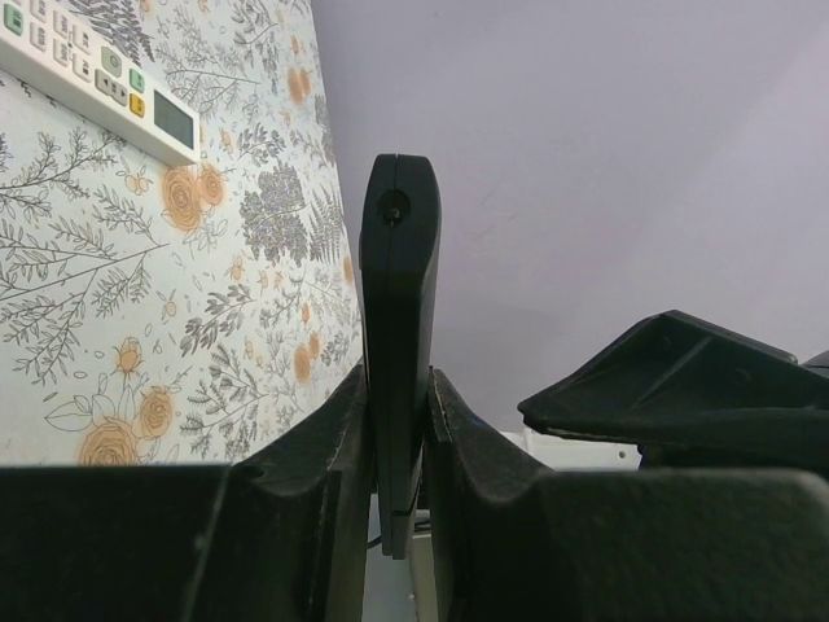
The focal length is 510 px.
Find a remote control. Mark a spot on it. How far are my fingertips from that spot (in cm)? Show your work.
Where the fingertips would meet: at (399, 377), depth ≈ 14.9 cm
Remote control: at (49, 51), depth ≈ 21.9 cm
Forward = object depth - fingertip depth = 21.9 - 14.9 = 7.0 cm
Right of the fingertips ≈ -15.3 cm
Down from the fingertips ≈ -13.3 cm
Total distance = √(forward² + right² + down²) = √(7.0² + (-15.3)² + (-13.3)²) = 21.4 cm
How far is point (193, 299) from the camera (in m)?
0.339
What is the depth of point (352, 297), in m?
0.703
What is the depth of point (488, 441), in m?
0.089
